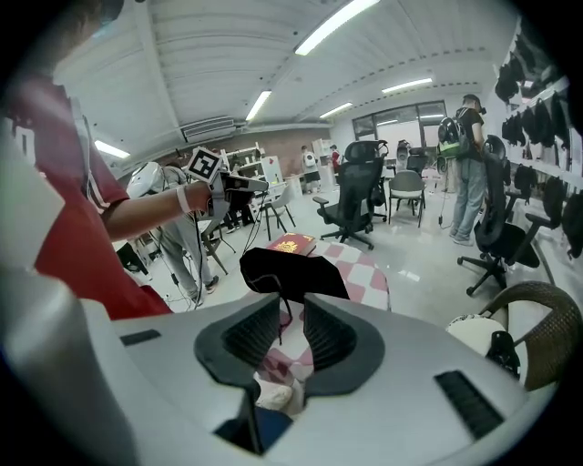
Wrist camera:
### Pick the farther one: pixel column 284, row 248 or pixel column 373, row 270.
pixel column 284, row 248

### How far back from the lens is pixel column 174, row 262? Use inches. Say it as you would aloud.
forty-two inches

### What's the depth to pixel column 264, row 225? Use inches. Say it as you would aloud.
one hundred eighteen inches

